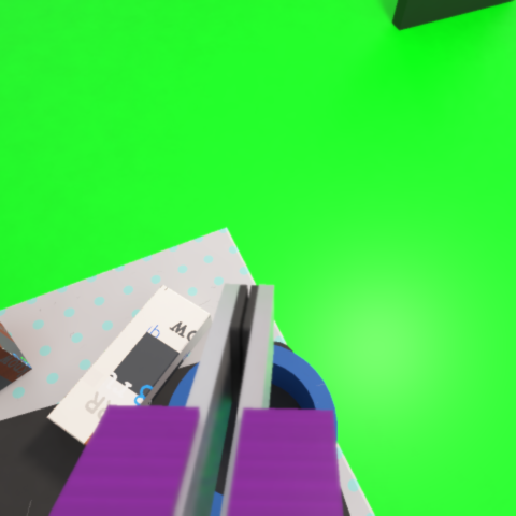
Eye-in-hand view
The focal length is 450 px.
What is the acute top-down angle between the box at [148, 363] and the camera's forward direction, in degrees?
Roughly 33°.
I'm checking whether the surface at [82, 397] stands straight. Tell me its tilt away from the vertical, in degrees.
Roughly 90°.
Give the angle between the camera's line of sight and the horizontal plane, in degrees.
Roughly 60°.
